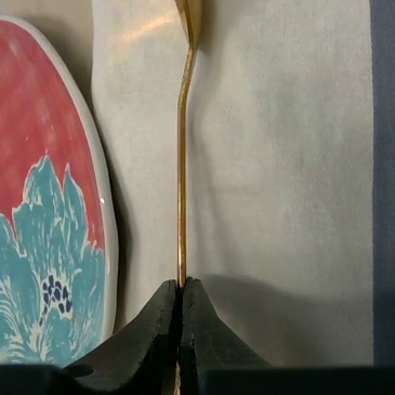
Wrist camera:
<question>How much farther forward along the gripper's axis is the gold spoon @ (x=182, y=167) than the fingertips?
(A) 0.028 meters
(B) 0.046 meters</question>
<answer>A</answer>
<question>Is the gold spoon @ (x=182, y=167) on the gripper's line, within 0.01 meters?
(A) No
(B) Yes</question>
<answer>A</answer>
